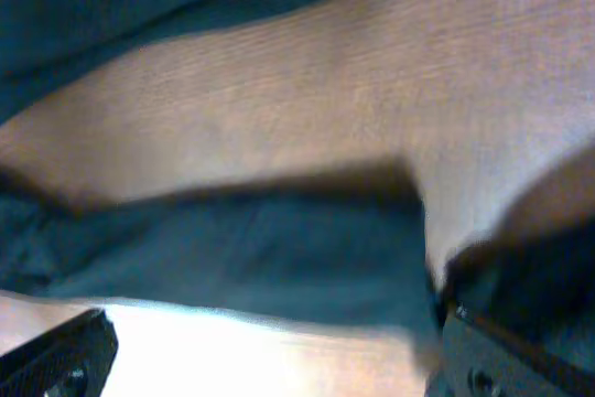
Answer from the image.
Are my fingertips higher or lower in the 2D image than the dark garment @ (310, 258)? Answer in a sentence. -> In the 2D image, the fingertips appear lower than the dark garment @ (310, 258).
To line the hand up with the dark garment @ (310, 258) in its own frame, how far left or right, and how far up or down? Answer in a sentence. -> It's 0.02m to the right and 0.05m down in the gripper's frame.
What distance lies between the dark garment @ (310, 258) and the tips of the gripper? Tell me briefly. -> 0.12m.
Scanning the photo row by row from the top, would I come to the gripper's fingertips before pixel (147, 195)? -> No.
